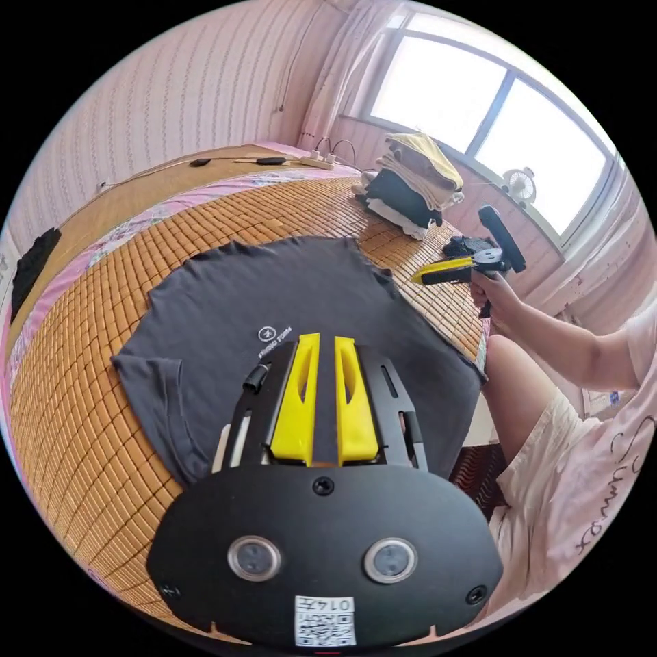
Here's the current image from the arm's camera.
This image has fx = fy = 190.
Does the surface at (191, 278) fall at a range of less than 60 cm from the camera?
yes
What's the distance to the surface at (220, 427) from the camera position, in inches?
It's 7.2 in away.
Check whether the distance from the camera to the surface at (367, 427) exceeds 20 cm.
no
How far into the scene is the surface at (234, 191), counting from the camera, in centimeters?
Close to 45.9 cm.
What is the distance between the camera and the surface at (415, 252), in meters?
About 0.481 m.
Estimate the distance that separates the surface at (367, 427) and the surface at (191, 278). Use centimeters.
The distance is about 34.8 cm.
